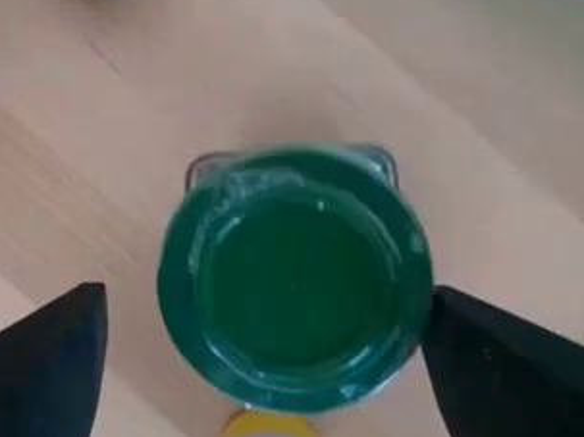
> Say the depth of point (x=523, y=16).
19.9 centimeters.
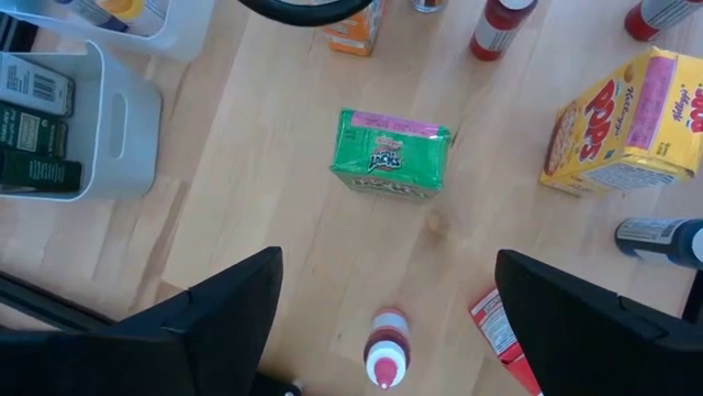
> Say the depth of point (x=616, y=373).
6.3 centimeters.
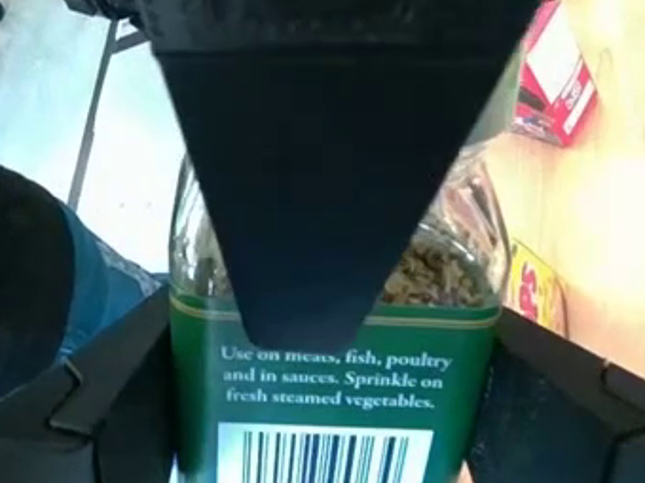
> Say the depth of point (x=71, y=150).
232.5 centimeters.
